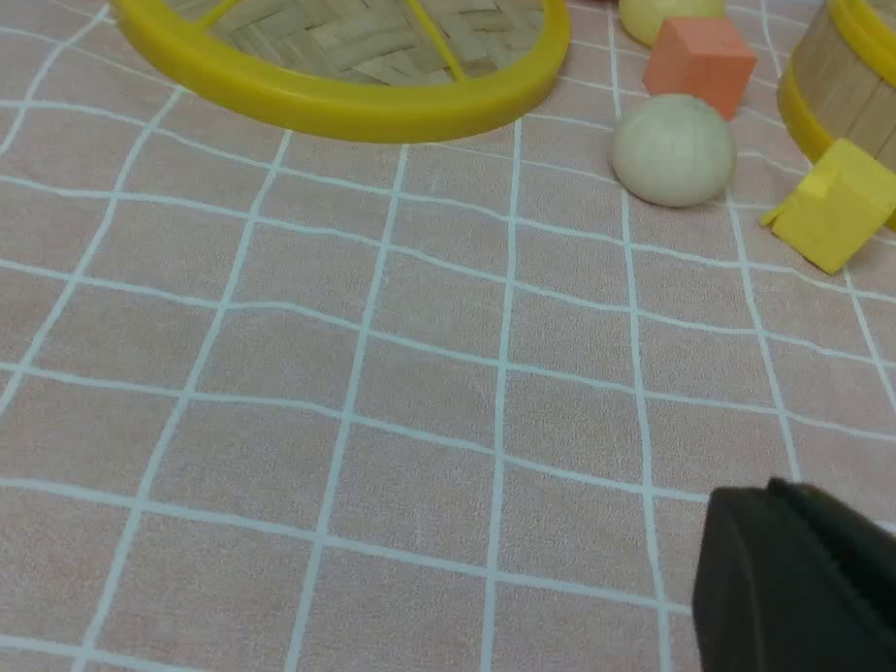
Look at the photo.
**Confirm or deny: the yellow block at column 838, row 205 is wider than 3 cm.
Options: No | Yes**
Yes

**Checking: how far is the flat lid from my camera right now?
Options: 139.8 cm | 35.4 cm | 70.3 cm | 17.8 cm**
35.4 cm

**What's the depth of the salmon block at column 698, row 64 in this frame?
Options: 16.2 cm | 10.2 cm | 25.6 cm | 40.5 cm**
40.5 cm

